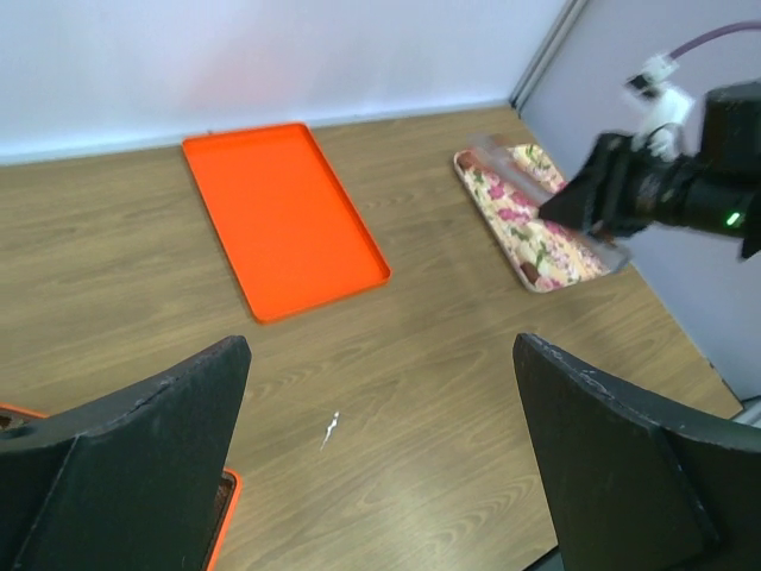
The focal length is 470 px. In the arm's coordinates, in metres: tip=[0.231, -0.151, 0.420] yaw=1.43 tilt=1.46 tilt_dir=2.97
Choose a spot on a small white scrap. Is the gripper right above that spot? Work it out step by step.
Small white scrap: at (334, 422)
Going straight down, the gripper lands at: (282, 513)
Error right in the image ≈ 0.050 m
Error up in the image ≈ 0.098 m
Image right, in the arm's axes = (cos(yaw), sin(yaw)) = (cos(1.43), sin(1.43)) = (0.140, 0.990)
Image up, in the arm's axes = (-sin(yaw), cos(yaw)) = (-0.990, 0.140)
Move = error right × image right + error up × image up = 0.050 × (0.140, 0.990) + 0.098 × (-0.990, 0.140) = (-0.090, 0.063) m
New position = tip + move = (0.231, -0.151) + (-0.090, 0.063) = (0.141, -0.088) m
Distance to move = √((-0.090)² + 0.063²) = 0.110 m
Lined up (within 0.02 m)? 0.110 ≥ 0.02, so no
